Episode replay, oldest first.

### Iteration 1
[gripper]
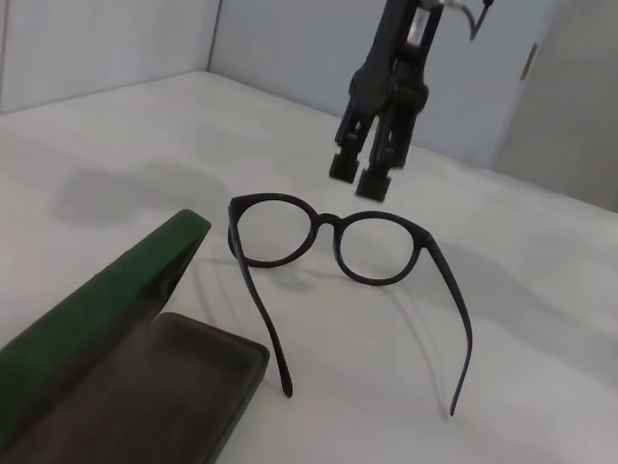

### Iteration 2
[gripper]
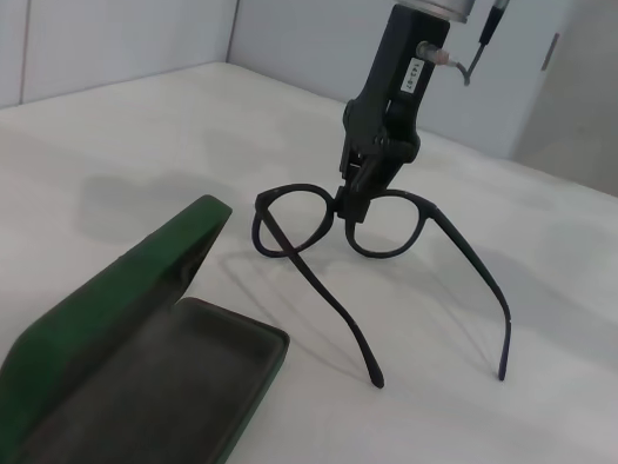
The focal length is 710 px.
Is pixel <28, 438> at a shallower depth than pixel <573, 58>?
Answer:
Yes
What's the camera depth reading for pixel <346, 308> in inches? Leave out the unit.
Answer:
18.2
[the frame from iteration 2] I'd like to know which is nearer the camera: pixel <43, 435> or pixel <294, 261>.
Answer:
pixel <43, 435>
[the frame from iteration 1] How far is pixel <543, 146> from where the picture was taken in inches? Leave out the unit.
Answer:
71.9
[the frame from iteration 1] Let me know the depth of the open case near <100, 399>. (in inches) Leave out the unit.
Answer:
13.2
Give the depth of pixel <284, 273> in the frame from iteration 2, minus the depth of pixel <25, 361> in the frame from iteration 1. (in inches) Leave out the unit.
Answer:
9.7
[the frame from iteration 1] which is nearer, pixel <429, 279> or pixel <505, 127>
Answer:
pixel <429, 279>
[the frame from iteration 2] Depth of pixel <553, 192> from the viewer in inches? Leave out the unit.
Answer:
31.4
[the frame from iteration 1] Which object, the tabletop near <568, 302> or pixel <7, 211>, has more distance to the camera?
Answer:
tabletop near <568, 302>
